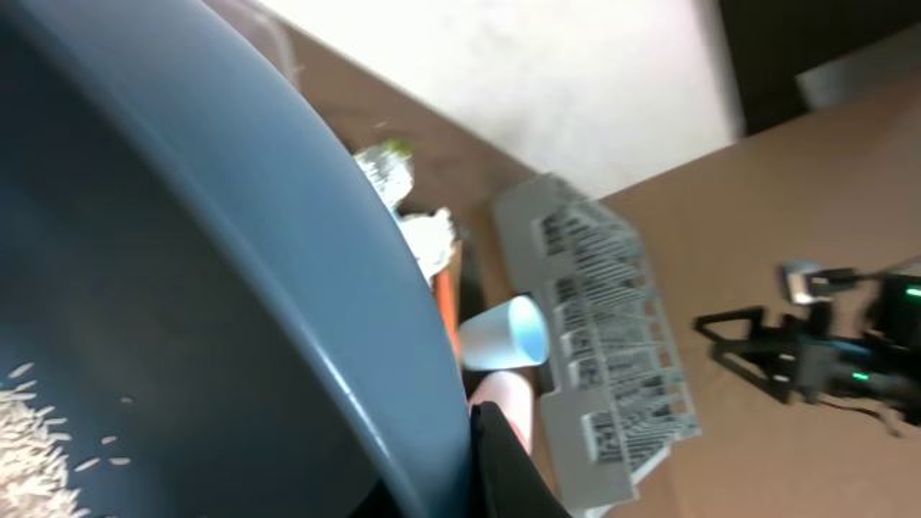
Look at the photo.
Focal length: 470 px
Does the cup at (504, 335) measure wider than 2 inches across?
yes
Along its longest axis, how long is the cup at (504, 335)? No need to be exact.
4 inches
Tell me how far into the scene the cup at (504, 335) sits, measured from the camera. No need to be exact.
19 inches
